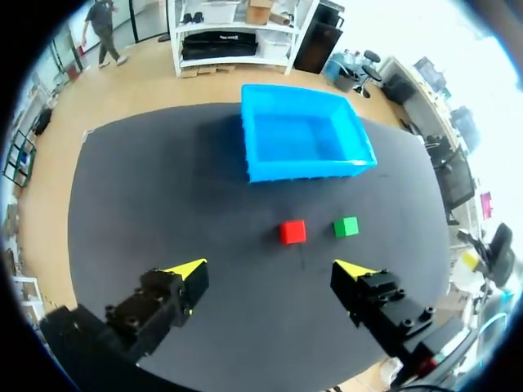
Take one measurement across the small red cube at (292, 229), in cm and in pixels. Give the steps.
Actual span ~ 3.1 cm
Opposite edges: (291, 221), (294, 242)
Span in the image = sqrt((294 - 291)**2 + (242 - 221)**2) = 21 px
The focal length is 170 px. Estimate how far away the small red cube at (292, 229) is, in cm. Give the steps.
Depth = focal length * actual span / span in the image = 170 * 3.1 / 21 = 25.1 cm
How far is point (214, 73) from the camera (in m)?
1.263
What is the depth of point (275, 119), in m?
0.318
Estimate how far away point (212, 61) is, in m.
1.150
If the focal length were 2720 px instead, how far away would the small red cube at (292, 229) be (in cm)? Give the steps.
Depth = focal length * actual span / span in the image = 2720 * 3.1 / 21 = 401.5 cm
